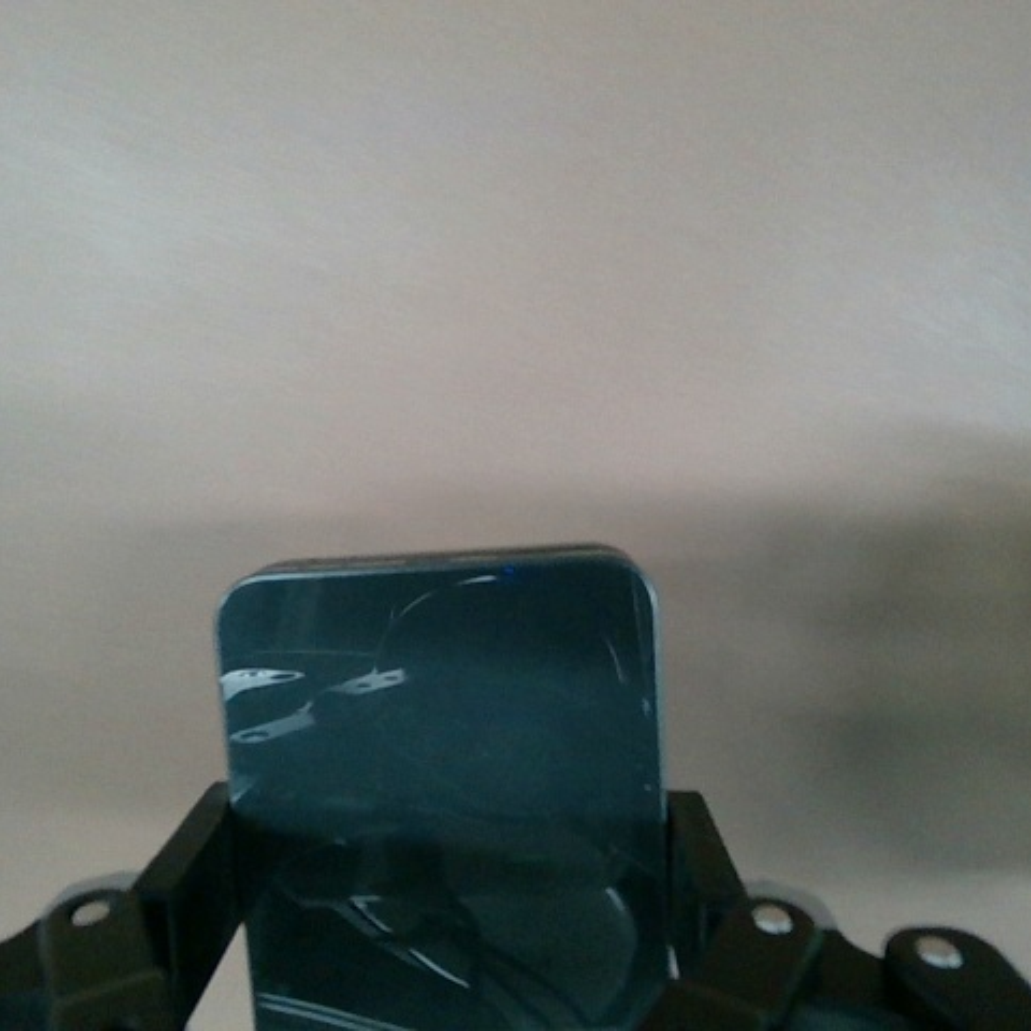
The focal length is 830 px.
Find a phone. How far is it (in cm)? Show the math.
Pixel: (443, 720)
Edge pixels: (232, 806), (661, 784)
Span in pixels = sqrt((661 - 232)**2 + (806 - 784)**2) = 430 px
Physical span ~ 7.3 cm
Depth = focal length * physical span / span in pixels = 830 * 7.3 / 430 = 14.1 cm
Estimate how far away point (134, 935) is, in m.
0.107
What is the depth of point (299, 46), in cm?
21.1
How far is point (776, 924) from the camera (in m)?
0.107
